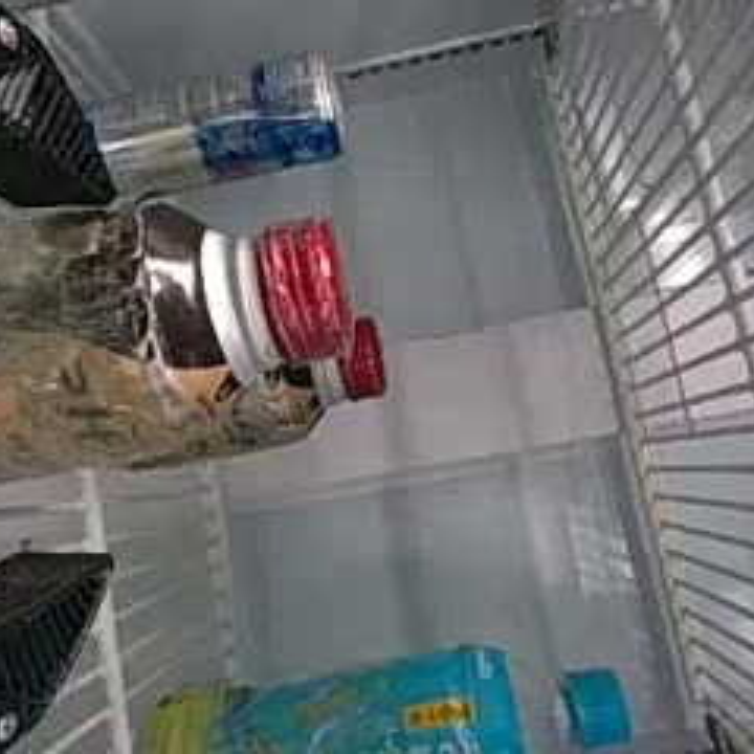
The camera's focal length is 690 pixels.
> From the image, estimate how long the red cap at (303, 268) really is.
It's 1.4in long.
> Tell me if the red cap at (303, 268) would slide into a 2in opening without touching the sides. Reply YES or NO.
YES.
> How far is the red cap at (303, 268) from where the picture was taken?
It's roughly 6.5in from the lens.
